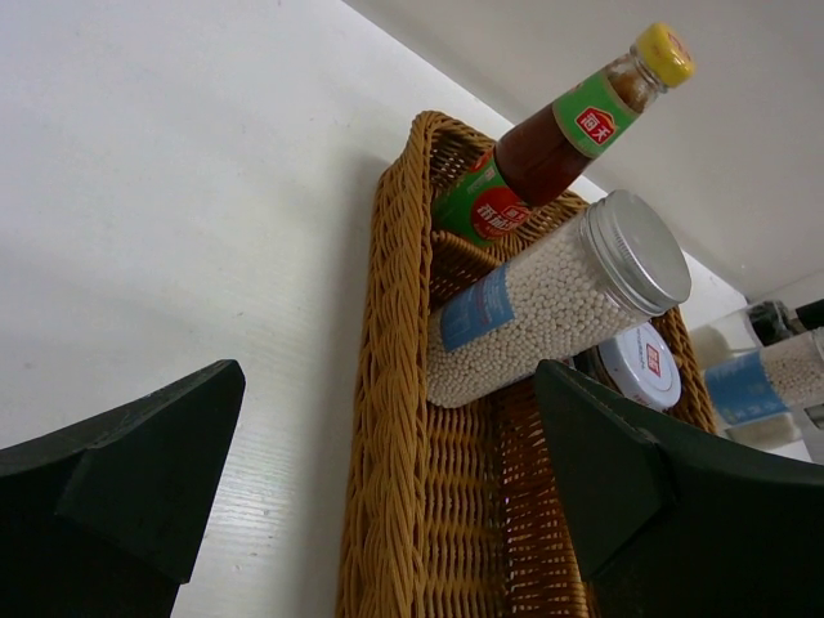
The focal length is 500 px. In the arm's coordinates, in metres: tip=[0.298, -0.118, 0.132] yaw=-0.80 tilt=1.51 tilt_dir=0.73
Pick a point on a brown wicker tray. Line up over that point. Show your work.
Brown wicker tray: at (456, 533)
Going straight down, the gripper lands at: (239, 475)
Offset right in the picture ≈ 0.121 m
Offset up in the picture ≈ -0.012 m
Picture right, in the arm's axes = (cos(yaw), sin(yaw)) = (cos(-0.80), sin(-0.80)) = (0.697, -0.717)
Picture up, in the arm's axes = (-sin(yaw), cos(yaw)) = (0.717, 0.697)
Move = offset right × picture right + offset up × picture up = 0.121 × (0.697, -0.717) + (-0.012) × (0.717, 0.697) = (0.076, -0.095) m
Target = tip + move = (0.298, -0.118) + (0.076, -0.095) = (0.374, -0.213) m
Length of the move = √(0.076² + (-0.095)²) = 0.122 m
Lined up already (within 0.02 m)? 0.122 ≥ 0.02, so no
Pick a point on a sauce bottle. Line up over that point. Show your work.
Sauce bottle: at (545, 151)
Going straight down, the gripper lands at: (239, 475)
Offset right in the picture ≈ 0.101 m
Offset up in the picture ≈ 0.175 m
Picture right, in the arm's axes = (cos(yaw), sin(yaw)) = (cos(-0.80), sin(-0.80)) = (0.697, -0.717)
Picture up, in the arm's axes = (-sin(yaw), cos(yaw)) = (0.717, 0.697)
Move = offset right × picture right + offset up × picture up = 0.101 × (0.697, -0.717) + 0.175 × (0.717, 0.697) = (0.196, 0.050) m
Target = tip + move = (0.298, -0.118) + (0.196, 0.050) = (0.494, -0.068) m
Length of the move = √(0.196² + 0.050²) = 0.202 m
Lined up already (within 0.02 m)? 0.202 ≥ 0.02, so no
